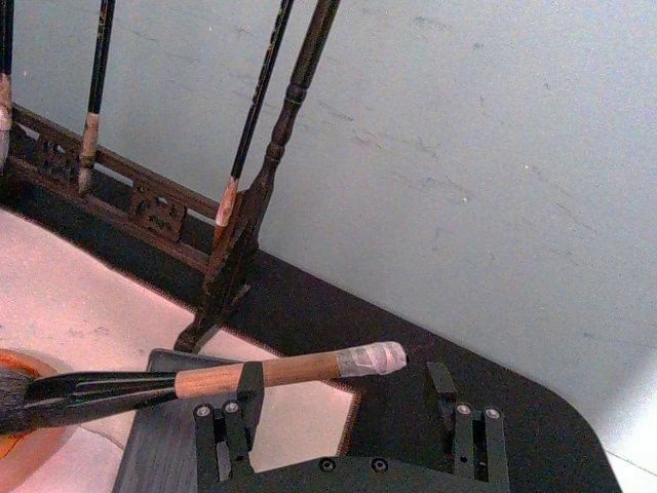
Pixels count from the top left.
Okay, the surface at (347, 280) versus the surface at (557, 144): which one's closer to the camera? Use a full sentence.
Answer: Between the surface at (347, 280) and the surface at (557, 144), the one closer to the camera is the surface at (557, 144).
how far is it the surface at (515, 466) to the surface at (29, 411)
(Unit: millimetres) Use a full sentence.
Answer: The surface at (515, 466) and the surface at (29, 411) sit about 349 mm from each other.
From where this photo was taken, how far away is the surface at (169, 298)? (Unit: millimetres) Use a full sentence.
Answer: The camera sees the surface at (169, 298) at a depth of 353 mm.
